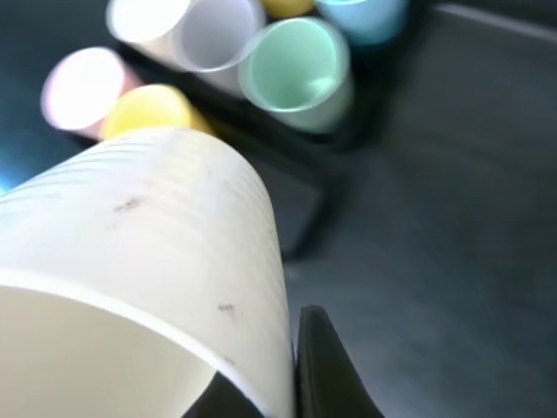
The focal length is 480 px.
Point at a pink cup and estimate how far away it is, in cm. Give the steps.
Position in the image: (91, 78)
Edge pixels: (57, 128), (115, 53)
Apparent span = sqrt((115 - 57)^2 + (128 - 53)^2) = 95 px
Physical span: about 7.8 cm
Distance = focal length * physical span / apparent span = 480 * 7.8 / 95 = 39.4 cm
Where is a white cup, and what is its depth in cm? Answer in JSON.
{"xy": [149, 3], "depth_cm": 39.4}
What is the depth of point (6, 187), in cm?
50.4
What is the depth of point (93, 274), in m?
0.062
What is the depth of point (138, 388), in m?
0.118
